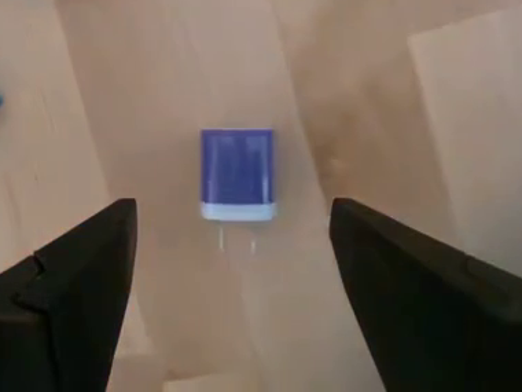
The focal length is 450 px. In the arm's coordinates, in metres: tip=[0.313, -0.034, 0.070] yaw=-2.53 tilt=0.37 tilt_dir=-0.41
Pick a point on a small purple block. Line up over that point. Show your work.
Small purple block: pixel (238, 170)
Spot straight below the gripper: (259, 183)
Gap right in the image ≈ -0.008 m
Gap up in the image ≈ 0.004 m
Image right, in the arm's axes = (cos(yaw), sin(yaw)) = (cos(-2.53), sin(-2.53)) = (-0.819, -0.574)
Image up, in the arm's axes = (-sin(yaw), cos(yaw)) = (0.574, -0.819)
Move = gap right · image right + gap up · image up = -0.008 · (-0.819, -0.574) + 0.004 · (0.574, -0.819) = (0.009, 0.001) m
Target = tip + move = (0.313, -0.034) + (0.009, 0.001) = (0.322, -0.033) m
Length of the move = √(0.009² + 0.001²) = 0.009 m
Lined up before moving (within 0.02 m)? 0.009 < 0.02, so yes
